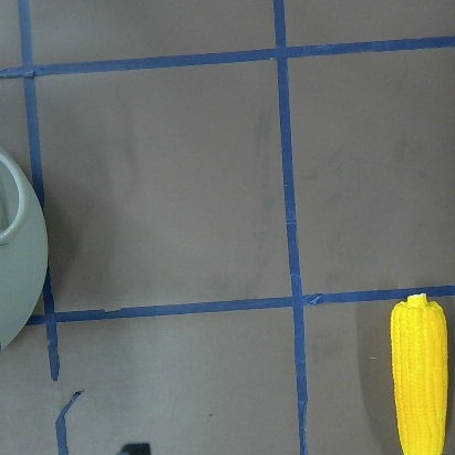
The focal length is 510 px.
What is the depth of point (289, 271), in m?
0.502
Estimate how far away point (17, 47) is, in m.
0.486
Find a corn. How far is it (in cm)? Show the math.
Location: (417, 323)
Endpoints: (395, 392), (447, 390)
Size in the image = √((447 − 395)² + (392 − 390)²) = 52 px
Real size ≈ 4.7 cm
Depth = focal length × real size / size in the image = 510 × 4.7 / 52 = 46.1 cm
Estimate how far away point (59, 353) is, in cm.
50.9
